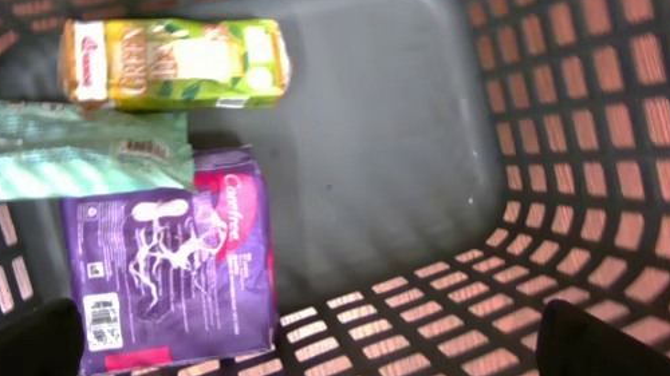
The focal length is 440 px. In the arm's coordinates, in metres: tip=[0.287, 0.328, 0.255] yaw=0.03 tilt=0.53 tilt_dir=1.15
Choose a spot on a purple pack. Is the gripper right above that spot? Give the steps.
Purple pack: pixel (172, 257)
Where the gripper would land: (230, 230)
Error right in the image ~ -0.033 m
Error up in the image ~ -0.015 m
Image right, in the arm's axes = (cos(yaw), sin(yaw)) = (cos(0.03), sin(0.03)) = (1.000, 0.030)
Image up, in the arm's axes = (-sin(yaw), cos(yaw)) = (-0.030, 1.000)
Move = error right * image right + error up * image up = -0.033 * (1.000, 0.030) + (-0.015) * (-0.030, 1.000) = (-0.033, -0.016) m
Target = tip + move = (0.287, 0.328) + (-0.033, -0.016) = (0.254, 0.312) m
Length of the move = sqrt((-0.033)**2 + (-0.016)**2) = 0.037 m
Lined up (within 0.02 m)? 0.037 >= 0.02, so no
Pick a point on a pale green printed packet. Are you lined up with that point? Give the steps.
Pale green printed packet: pixel (38, 150)
Where the gripper would land: (230, 230)
Error right in the image ~ -0.103 m
Error up in the image ~ 0.044 m
Image right, in the arm's axes = (cos(yaw), sin(yaw)) = (cos(0.03), sin(0.03)) = (1.000, 0.030)
Image up, in the arm's axes = (-sin(yaw), cos(yaw)) = (-0.030, 1.000)
Move = error right * image right + error up * image up = -0.103 * (1.000, 0.030) + 0.044 * (-0.030, 1.000) = (-0.104, 0.041) m
Target = tip + move = (0.287, 0.328) + (-0.104, 0.041) = (0.183, 0.369) m
Length of the move = sqrt((-0.104)**2 + 0.041**2) = 0.112 m
Lined up (within 0.02 m)? 0.112 >= 0.02, so no
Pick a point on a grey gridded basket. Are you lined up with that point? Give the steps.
Grey gridded basket: pixel (491, 142)
Where the gripper would land: (230, 230)
Error right in the image ~ 0.217 m
Error up in the image ~ 0.063 m
Image right, in the arm's axes = (cos(yaw), sin(yaw)) = (cos(0.03), sin(0.03)) = (1.000, 0.030)
Image up, in the arm's axes = (-sin(yaw), cos(yaw)) = (-0.030, 1.000)
Move = error right * image right + error up * image up = 0.217 * (1.000, 0.030) + 0.063 * (-0.030, 1.000) = (0.215, 0.070) m
Target = tip + move = (0.287, 0.328) + (0.215, 0.070) = (0.502, 0.398) m
Length of the move = sqrt(0.215**2 + 0.070**2) = 0.226 m
Lined up (within 0.02 m)? 0.226 >= 0.02, so no
